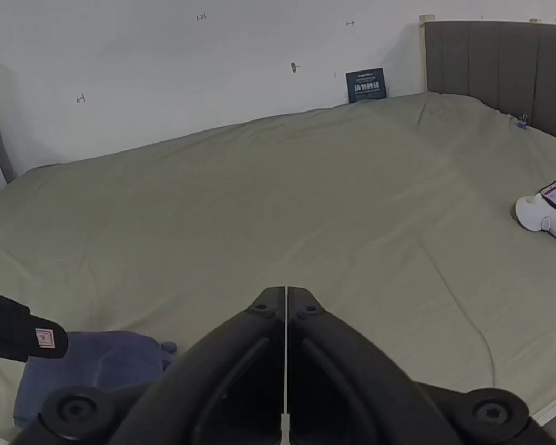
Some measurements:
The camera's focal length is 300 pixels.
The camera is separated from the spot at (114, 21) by 92.0 centimeters.
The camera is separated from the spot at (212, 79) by 110.2 centimeters.
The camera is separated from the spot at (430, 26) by 90.2 centimeters.
